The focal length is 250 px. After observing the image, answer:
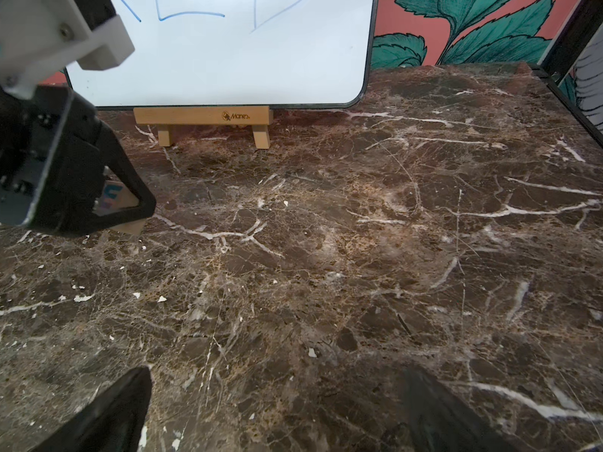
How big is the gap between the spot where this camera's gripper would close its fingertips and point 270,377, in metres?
0.12

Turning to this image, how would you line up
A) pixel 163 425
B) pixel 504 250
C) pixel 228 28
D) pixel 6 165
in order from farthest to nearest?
pixel 228 28, pixel 504 250, pixel 163 425, pixel 6 165

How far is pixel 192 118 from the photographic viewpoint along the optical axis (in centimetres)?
32.0

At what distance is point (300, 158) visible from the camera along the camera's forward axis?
345 mm

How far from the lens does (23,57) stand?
11.0cm

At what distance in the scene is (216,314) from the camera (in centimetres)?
22.3

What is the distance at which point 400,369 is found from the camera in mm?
198

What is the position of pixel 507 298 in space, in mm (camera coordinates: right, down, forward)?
(170, 57, 229)

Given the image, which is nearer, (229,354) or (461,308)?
(229,354)

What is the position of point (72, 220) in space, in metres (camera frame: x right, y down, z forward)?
(-0.112, -0.003, 0.112)

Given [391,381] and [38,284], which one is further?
[38,284]

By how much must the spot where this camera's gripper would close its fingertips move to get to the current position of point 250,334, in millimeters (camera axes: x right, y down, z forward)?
(-35, 34, 120)

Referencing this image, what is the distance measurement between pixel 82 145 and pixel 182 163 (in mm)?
251

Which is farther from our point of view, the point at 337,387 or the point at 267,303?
the point at 267,303

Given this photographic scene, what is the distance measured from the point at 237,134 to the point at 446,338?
0.35 metres

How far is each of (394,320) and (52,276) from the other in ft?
1.15

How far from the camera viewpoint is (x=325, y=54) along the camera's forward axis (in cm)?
30.2

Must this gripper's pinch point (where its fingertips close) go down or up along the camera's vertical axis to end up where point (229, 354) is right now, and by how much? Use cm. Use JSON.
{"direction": "down", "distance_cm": 4.7}

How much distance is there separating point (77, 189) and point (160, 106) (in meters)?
0.28

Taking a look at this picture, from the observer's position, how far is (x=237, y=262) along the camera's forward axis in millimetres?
254

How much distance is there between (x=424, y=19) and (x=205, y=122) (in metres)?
0.42

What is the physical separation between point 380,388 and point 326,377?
1.55 inches

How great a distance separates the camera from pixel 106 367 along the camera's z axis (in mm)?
197

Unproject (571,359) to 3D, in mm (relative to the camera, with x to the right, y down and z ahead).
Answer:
(194, 90, 203)

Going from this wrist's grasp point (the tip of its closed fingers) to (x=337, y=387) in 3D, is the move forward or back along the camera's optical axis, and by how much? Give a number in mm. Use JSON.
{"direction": "forward", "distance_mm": 97}

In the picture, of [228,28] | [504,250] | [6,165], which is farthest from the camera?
[228,28]

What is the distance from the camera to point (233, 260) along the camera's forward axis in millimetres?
256
